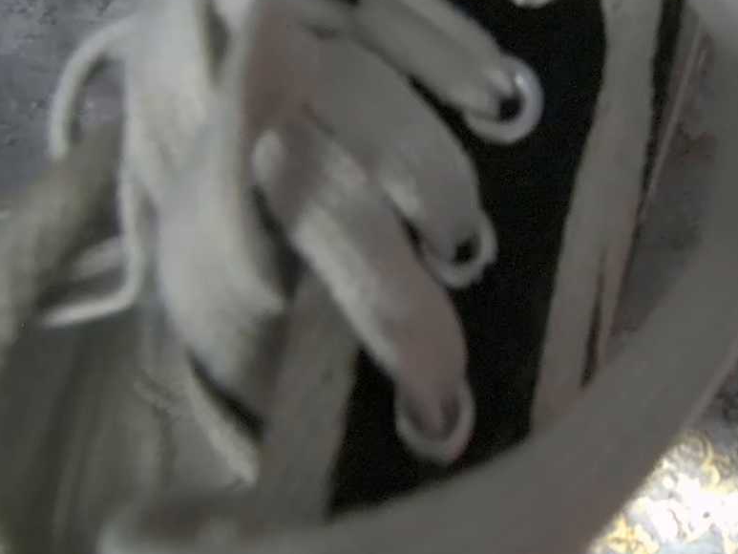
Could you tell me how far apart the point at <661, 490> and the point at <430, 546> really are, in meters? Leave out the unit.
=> 0.082
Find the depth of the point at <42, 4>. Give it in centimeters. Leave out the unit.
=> 18.5
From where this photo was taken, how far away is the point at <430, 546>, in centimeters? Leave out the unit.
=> 6.2
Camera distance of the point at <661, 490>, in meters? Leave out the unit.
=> 0.122
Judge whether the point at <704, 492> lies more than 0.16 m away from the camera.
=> No.
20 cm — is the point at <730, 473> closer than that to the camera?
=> Yes.
